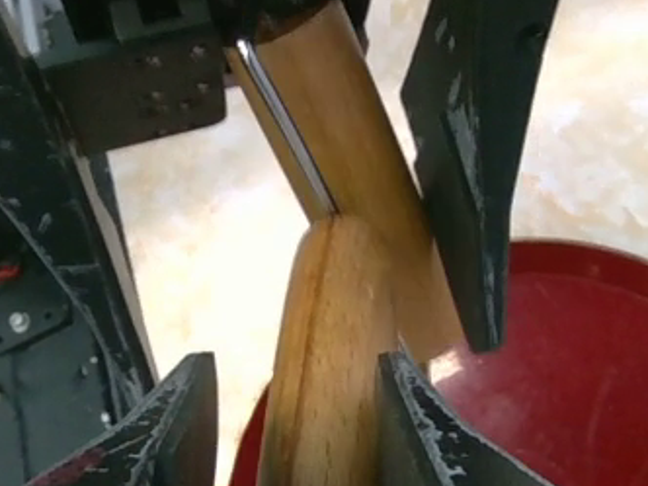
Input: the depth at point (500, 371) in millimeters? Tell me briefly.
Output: Roughly 464 mm from the viewpoint.
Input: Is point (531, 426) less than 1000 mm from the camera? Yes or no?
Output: yes
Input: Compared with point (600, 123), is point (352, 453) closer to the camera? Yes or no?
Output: yes
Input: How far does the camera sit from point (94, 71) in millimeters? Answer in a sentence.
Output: I'd say 187 mm.
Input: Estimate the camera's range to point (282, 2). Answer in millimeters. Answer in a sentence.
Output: Point (282, 2) sits about 176 mm away.
